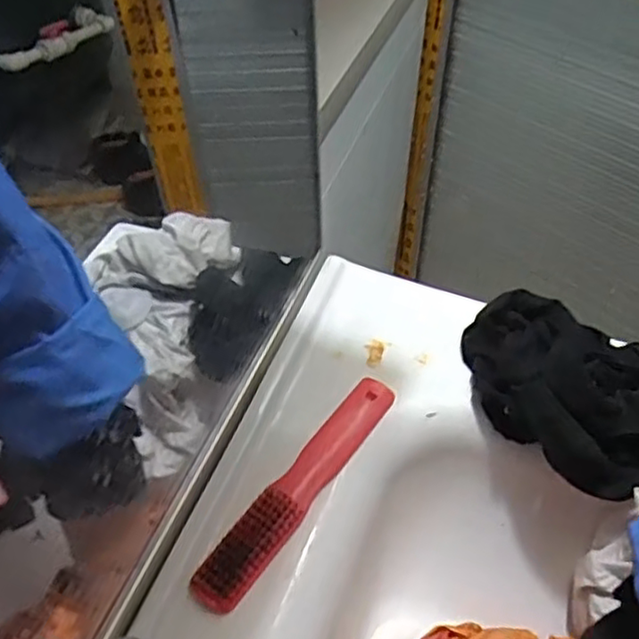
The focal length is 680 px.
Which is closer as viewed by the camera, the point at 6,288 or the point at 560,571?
the point at 6,288

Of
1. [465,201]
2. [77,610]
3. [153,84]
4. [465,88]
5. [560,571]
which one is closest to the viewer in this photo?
[77,610]

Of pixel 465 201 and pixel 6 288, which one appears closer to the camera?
pixel 6 288

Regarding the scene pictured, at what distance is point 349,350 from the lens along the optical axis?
0.582m

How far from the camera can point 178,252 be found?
603 millimetres

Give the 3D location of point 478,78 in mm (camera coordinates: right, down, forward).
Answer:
(201, -303, 858)

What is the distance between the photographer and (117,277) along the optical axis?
2.004 feet

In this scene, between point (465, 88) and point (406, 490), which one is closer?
point (406, 490)

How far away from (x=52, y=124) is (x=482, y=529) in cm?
168.0

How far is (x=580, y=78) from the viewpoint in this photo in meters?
0.766

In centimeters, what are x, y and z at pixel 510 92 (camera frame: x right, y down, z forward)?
(23.6, -28.1, 84.2)

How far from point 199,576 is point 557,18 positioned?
667 millimetres

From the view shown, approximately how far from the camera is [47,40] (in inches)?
58.28

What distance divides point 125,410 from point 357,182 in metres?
0.672

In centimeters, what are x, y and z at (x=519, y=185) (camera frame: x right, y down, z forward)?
(26.9, -18.0, 91.2)

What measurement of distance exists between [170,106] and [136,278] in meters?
0.294

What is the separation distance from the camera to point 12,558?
1.804ft

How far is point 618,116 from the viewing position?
0.759m

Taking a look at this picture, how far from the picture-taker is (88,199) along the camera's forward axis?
6.047ft

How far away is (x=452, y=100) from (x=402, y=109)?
0.077 m

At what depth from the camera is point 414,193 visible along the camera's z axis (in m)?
1.036

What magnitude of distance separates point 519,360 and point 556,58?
43.3cm

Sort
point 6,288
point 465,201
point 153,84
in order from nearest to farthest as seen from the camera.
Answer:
1. point 6,288
2. point 153,84
3. point 465,201
